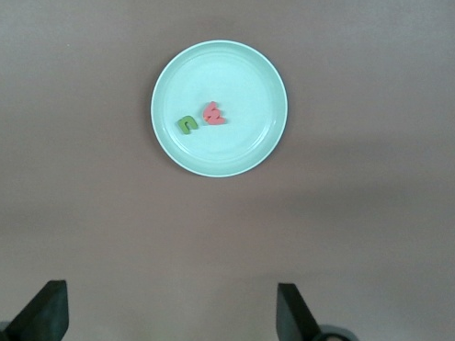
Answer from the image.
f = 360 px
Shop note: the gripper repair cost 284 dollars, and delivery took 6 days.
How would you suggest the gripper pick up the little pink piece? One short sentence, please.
Lower the open fingers straight down over it and pinch it gently by its sides.
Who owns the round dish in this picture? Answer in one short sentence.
I can't tell from the photo who owns it.
If you want to line up with the green plate located at 245,77, is it a left or a right move?
right
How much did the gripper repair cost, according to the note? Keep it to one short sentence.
The gripper repair cost 284 dollars.
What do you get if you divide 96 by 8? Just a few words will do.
It's 12.
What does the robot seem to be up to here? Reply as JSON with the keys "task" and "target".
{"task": "picking up or placing small pieces", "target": "two small colored pieces on a plate"}
